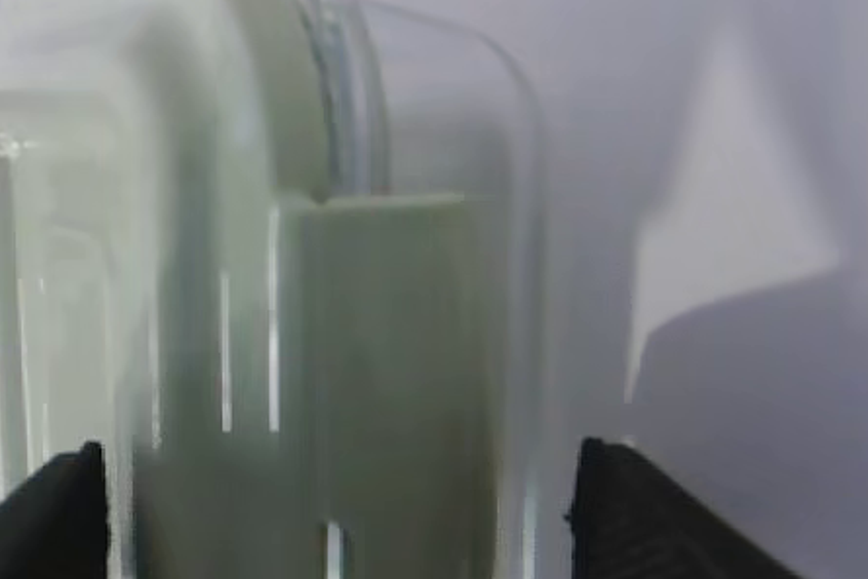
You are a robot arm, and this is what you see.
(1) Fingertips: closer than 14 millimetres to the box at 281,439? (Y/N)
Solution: N
